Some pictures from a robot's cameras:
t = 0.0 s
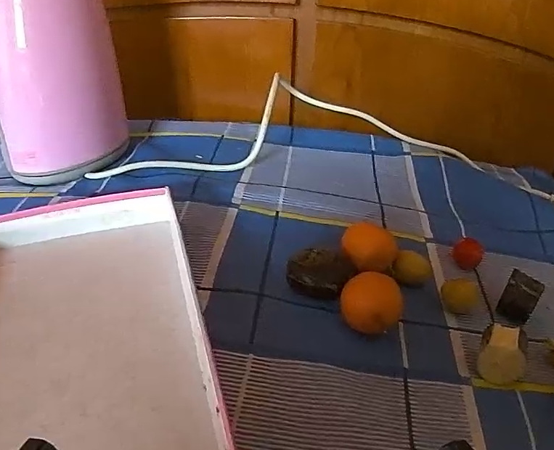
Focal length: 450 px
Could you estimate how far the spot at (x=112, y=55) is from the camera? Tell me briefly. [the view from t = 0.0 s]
I'd estimate 16.3 inches.
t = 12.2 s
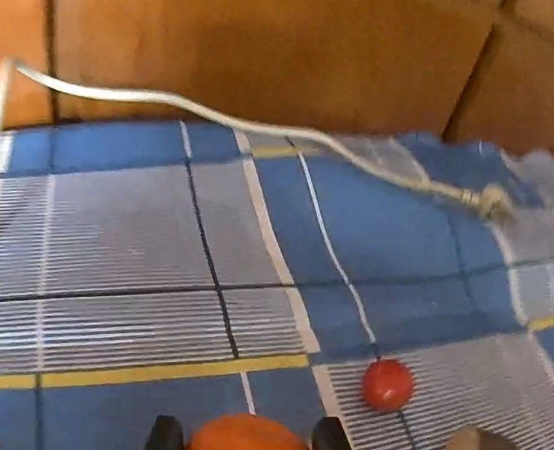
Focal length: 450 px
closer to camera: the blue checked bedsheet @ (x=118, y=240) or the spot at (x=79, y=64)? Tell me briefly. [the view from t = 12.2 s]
The blue checked bedsheet @ (x=118, y=240).
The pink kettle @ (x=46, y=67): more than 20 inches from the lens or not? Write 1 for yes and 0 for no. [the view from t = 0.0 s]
0
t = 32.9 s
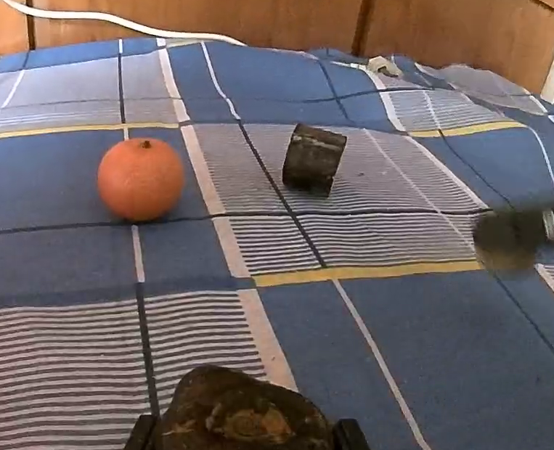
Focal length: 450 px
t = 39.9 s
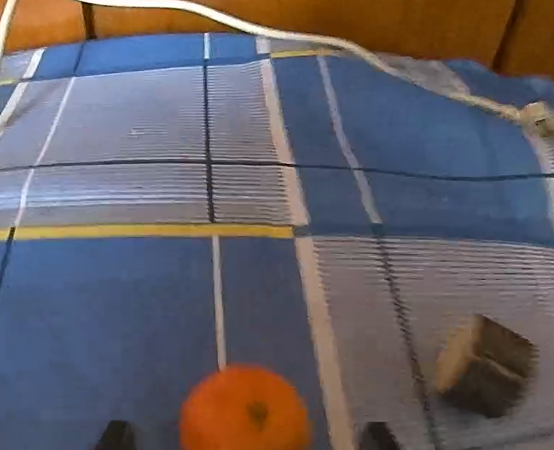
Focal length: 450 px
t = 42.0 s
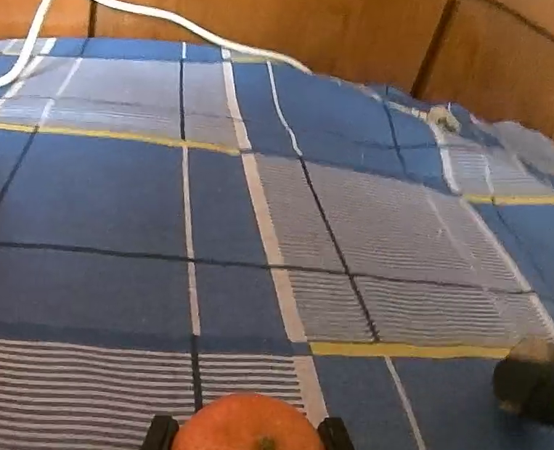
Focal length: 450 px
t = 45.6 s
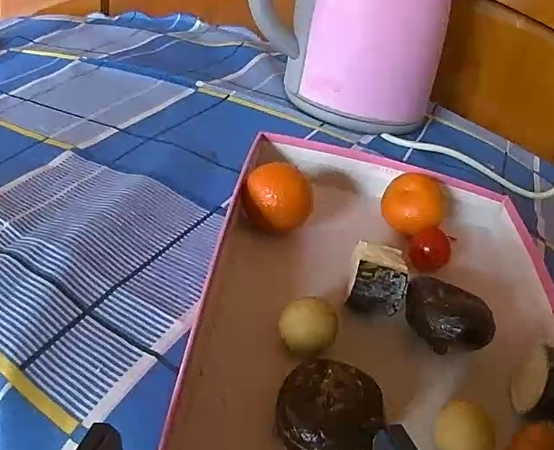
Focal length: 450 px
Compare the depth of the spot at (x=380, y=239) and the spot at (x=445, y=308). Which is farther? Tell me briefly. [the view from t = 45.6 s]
The spot at (x=380, y=239) is the farther one.
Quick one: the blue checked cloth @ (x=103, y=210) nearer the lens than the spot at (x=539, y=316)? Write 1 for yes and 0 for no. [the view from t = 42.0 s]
1
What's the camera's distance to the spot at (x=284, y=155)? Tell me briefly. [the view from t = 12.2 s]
Maybe 12.1 inches.
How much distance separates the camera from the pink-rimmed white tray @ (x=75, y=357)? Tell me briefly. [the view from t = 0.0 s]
Somewhere near 8.9 inches.
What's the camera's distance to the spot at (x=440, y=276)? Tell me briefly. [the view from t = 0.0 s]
Roughly 13.0 inches from the viewpoint.
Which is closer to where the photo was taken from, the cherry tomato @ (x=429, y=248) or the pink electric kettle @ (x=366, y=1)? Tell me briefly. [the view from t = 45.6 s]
The cherry tomato is nearer the lens.
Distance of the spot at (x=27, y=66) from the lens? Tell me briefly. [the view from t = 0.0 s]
It's 13.8 inches away.
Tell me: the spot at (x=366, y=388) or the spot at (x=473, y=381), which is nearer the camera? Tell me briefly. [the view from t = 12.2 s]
Should be the spot at (x=366, y=388).
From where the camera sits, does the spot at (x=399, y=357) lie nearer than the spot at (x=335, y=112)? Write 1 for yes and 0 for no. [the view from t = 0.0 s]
1
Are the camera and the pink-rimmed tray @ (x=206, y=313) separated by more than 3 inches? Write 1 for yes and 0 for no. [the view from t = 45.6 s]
1
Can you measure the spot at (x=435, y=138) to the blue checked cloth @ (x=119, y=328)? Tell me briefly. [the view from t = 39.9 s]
Roughly 8.2 inches in a straight line.
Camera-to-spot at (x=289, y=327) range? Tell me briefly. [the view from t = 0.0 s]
The camera is 10.4 inches from the spot at (x=289, y=327).
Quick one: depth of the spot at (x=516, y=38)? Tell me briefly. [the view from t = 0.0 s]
Maybe 18.5 inches.
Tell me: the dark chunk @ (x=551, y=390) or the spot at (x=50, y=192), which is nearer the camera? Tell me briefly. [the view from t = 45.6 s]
The dark chunk @ (x=551, y=390), I think.
